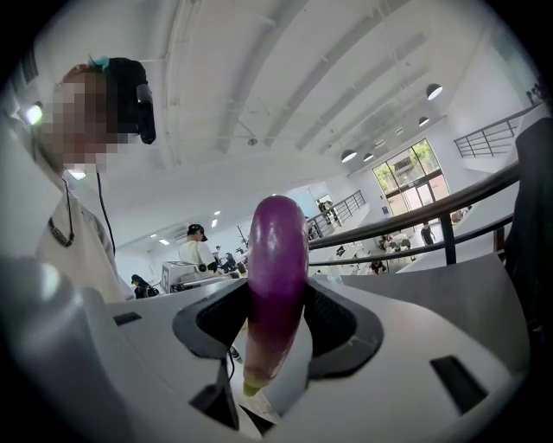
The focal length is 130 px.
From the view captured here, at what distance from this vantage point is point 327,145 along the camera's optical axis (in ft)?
15.048

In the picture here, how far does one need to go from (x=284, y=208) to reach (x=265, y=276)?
0.048 metres

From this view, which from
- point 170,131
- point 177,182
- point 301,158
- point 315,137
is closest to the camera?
point 170,131

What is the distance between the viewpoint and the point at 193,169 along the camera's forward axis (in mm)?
2598

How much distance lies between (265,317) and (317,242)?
3.515 feet

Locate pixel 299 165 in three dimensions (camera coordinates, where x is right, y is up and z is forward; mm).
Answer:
(800, 1850, 4395)

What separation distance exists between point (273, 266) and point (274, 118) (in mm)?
3830

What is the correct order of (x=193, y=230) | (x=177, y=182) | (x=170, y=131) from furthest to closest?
1. (x=177, y=182)
2. (x=170, y=131)
3. (x=193, y=230)

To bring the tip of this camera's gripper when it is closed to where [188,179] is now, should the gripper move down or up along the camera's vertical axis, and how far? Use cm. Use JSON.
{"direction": "up", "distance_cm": 89.9}

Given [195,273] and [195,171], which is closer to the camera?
[195,273]

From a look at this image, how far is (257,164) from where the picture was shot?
138.93 inches

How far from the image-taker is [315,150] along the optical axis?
16.137 feet

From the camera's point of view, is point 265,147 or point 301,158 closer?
point 265,147

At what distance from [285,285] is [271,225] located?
41mm

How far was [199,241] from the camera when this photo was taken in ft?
4.291

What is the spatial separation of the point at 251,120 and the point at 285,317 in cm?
355.5

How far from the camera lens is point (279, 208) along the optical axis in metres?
0.092

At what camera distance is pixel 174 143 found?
1.818 metres

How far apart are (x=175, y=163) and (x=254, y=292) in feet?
10.756

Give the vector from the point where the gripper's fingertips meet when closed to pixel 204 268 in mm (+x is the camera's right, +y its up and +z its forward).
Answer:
(-151, -57, 149)

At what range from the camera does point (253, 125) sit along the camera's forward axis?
9.285 ft

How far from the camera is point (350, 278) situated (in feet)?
2.540

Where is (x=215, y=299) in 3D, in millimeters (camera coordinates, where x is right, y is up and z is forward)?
(-33, -45, 61)

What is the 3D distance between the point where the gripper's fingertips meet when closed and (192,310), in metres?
0.067

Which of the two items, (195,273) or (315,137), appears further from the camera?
(315,137)

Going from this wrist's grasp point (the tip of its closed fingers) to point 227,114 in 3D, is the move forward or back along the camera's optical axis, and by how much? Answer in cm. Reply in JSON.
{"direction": "forward", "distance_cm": 201.9}

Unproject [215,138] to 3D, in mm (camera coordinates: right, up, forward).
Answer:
(-1374, 1787, 2536)
